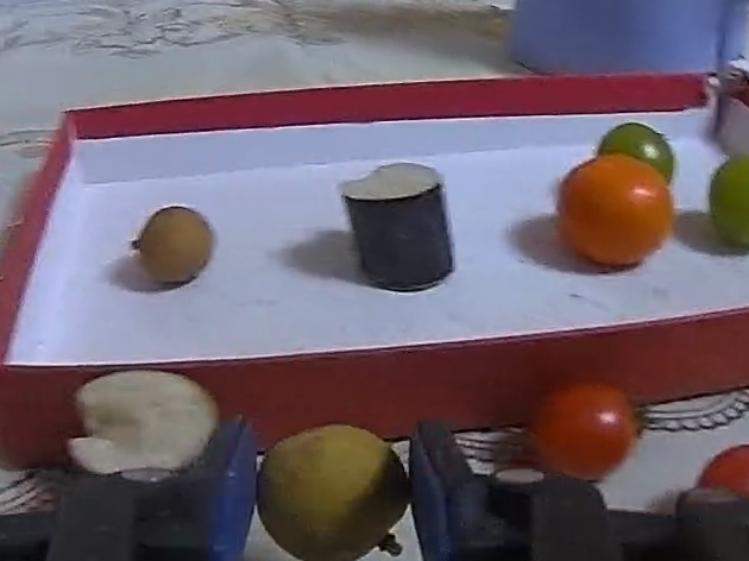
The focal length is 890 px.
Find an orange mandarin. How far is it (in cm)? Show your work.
Pixel: (614, 209)
Endpoints: (615, 156), (615, 269)
Size in the image = 269 − 156 = 113 px
Actual size ≈ 4.0 cm
Distance from the camera = focal length × actual size / size in the image = 890 × 4.0 / 113 = 31.5 cm
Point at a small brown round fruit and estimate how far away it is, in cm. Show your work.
Pixel: (174, 245)
Endpoints: (150, 281), (197, 213)
Size in the image = √((197 − 150)² + (281 − 213)²) = 83 px
Actual size ≈ 2.8 cm
Distance from the camera = focal length × actual size / size in the image = 890 × 2.8 / 83 = 30.0 cm
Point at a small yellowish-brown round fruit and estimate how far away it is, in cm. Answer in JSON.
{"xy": [332, 495], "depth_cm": 13.3}
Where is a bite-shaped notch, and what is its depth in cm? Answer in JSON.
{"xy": [142, 417], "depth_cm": 19.4}
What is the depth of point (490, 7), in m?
0.661
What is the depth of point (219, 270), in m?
0.309
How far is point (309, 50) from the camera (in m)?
0.550
